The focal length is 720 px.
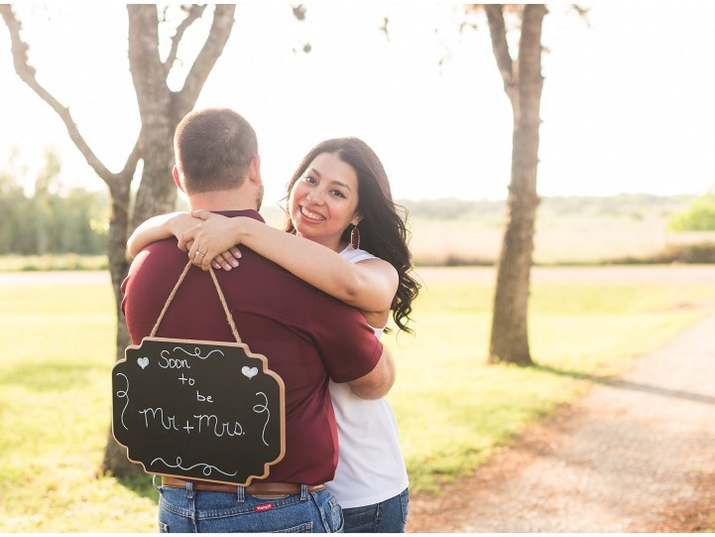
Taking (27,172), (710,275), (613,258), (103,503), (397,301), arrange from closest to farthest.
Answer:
1. (397,301)
2. (103,503)
3. (710,275)
4. (613,258)
5. (27,172)

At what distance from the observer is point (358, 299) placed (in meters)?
1.85

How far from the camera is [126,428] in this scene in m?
1.98

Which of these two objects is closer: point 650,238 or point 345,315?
point 345,315

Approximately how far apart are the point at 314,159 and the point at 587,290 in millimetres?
22323

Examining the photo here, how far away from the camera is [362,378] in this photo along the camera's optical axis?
1.94 metres

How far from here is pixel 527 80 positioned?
9982 mm

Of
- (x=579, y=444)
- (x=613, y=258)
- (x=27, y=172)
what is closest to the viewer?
(x=579, y=444)

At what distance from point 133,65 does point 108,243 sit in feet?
4.55

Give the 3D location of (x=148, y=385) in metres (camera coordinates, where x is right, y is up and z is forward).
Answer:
(-0.56, -0.32, 1.93)

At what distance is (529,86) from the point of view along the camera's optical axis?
9998 millimetres

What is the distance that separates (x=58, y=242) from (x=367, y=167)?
66444 mm

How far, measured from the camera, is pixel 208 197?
1923 millimetres

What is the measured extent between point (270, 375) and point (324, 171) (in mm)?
853

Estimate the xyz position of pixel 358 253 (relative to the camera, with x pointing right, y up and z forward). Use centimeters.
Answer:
(0, 5, 229)

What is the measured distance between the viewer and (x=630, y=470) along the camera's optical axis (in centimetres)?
596

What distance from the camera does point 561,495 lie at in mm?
5372

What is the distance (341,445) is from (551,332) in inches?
531

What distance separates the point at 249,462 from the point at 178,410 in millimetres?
249

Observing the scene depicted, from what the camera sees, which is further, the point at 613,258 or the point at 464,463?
the point at 613,258

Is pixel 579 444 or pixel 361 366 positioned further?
pixel 579 444

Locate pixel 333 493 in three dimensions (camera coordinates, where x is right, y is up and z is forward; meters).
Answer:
(-0.07, -0.65, 2.08)

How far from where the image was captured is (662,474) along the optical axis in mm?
5830
